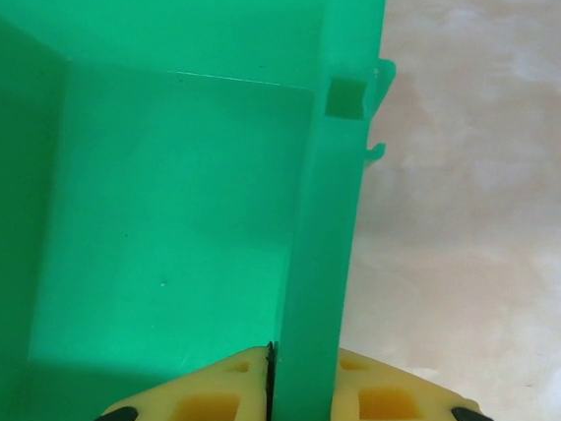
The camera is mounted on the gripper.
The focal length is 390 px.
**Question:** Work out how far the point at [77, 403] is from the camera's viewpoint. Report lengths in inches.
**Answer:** Depth: 6.0 in.

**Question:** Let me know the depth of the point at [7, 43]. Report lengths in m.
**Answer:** That's 0.127 m.

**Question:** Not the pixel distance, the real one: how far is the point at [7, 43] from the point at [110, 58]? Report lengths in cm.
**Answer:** It's about 3.1 cm.

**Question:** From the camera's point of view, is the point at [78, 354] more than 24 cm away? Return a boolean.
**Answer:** False

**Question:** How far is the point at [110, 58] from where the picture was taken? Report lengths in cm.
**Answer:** Estimated at 14.6 cm.

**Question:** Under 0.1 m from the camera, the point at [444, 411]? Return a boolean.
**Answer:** True

